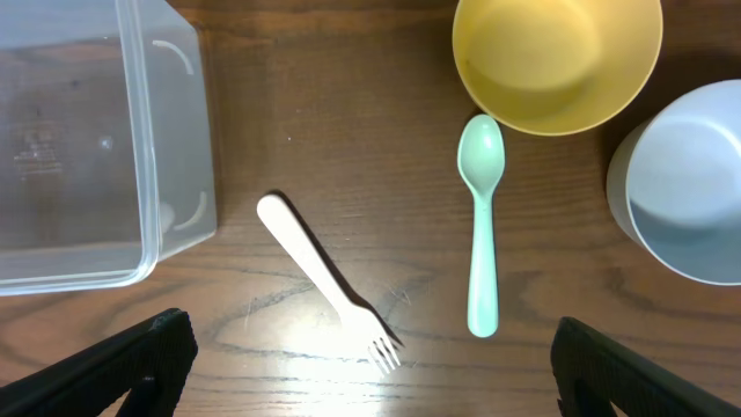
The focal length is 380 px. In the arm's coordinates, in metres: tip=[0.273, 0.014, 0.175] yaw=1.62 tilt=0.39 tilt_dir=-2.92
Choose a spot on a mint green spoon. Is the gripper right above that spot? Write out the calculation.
Mint green spoon: at (482, 144)
Going straight down, the gripper lands at: (386, 243)
Offset right in the image ≈ 0.068 m
Offset up in the image ≈ 0.072 m
Image right, in the arm's axes = (cos(yaw), sin(yaw)) = (cos(1.62), sin(1.62)) = (-0.049, 0.999)
Image up, in the arm's axes = (-sin(yaw), cos(yaw)) = (-0.999, -0.049)
Move = offset right × image right + offset up × image up = 0.068 × (-0.049, 0.999) + 0.072 × (-0.999, -0.049) = (-0.075, 0.064) m
Target = tip + move = (0.273, 0.014) + (-0.075, 0.064) = (0.198, 0.078) m
Distance to move = √((-0.075)² + 0.064²) = 0.099 m
Lined up (within 0.02 m)? 0.099 ≥ 0.02, so no
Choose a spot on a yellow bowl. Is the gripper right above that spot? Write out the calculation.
Yellow bowl: at (557, 57)
Going straight down, the gripper lands at: (386, 243)
Offset right in the image ≈ 0.120 m
Offset up in the image ≈ 0.133 m
Image right, in the arm's axes = (cos(yaw), sin(yaw)) = (cos(1.62), sin(1.62)) = (-0.049, 0.999)
Image up, in the arm's axes = (-sin(yaw), cos(yaw)) = (-0.999, -0.049)
Move = offset right × image right + offset up × image up = 0.120 × (-0.049, 0.999) + 0.133 × (-0.999, -0.049) = (-0.139, 0.113) m
Target = tip + move = (0.273, 0.014) + (-0.139, 0.113) = (0.134, 0.127) m
Distance to move = √((-0.139)² + 0.113²) = 0.179 m
Lined up (within 0.02 m)? 0.179 ≥ 0.02, so no
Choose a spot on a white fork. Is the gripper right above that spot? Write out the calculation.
White fork: at (364, 328)
Going straight down, the gripper lands at: (386, 243)
Offset right in the image ≈ -0.016 m
Offset up in the image ≈ -0.065 m
Image right, in the arm's axes = (cos(yaw), sin(yaw)) = (cos(1.62), sin(1.62)) = (-0.049, 0.999)
Image up, in the arm's axes = (-sin(yaw), cos(yaw)) = (-0.999, -0.049)
Move = offset right × image right + offset up × image up = -0.016 × (-0.049, 0.999) + (-0.065) × (-0.999, -0.049) = (0.066, -0.013) m
Target = tip + move = (0.273, 0.014) + (0.066, -0.013) = (0.339, 0.001) m
Distance to move = √(0.066² + (-0.013)²) = 0.067 m
Lined up (within 0.02 m)? 0.067 ≥ 0.02, so no
